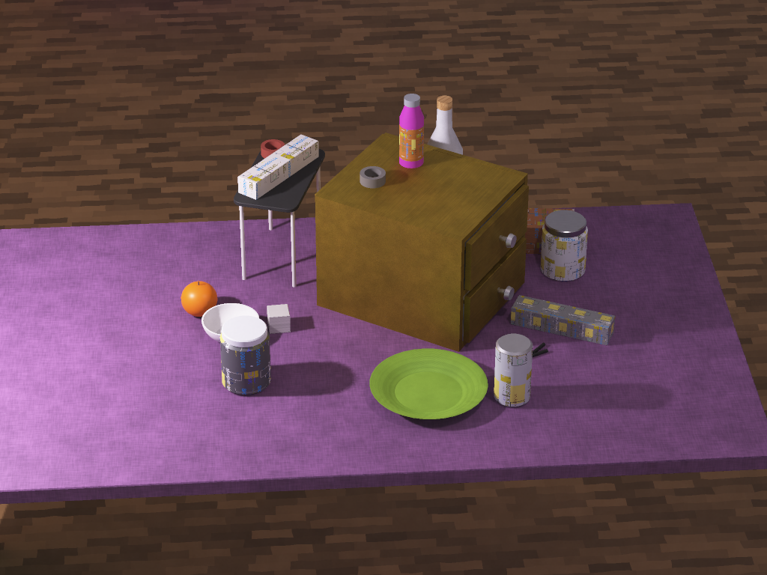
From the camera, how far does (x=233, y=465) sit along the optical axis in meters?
3.941

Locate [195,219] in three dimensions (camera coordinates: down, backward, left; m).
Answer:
(-0.184, -6.156, 0.512)

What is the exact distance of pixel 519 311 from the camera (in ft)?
14.007

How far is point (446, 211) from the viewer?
416.3 cm

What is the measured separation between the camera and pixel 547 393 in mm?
4115

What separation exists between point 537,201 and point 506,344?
224.1 cm

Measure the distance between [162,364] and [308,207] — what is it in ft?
6.776

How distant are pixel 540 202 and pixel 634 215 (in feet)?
5.330

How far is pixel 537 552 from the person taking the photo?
5.024m

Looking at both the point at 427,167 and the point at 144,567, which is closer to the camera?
the point at 427,167

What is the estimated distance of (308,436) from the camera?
4.008 metres

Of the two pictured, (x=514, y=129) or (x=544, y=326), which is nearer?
(x=544, y=326)

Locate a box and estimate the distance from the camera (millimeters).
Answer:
(562, 320), 4243 millimeters

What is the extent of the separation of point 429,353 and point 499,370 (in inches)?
7.30

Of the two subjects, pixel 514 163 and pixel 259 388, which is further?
pixel 514 163

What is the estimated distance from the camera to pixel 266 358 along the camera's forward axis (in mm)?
4083

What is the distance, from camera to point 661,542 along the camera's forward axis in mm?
5055

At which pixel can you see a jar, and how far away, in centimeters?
(564, 245), 436.1 centimeters

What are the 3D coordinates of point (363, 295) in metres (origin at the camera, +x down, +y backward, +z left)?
(0.015, -4.271, 0.037)
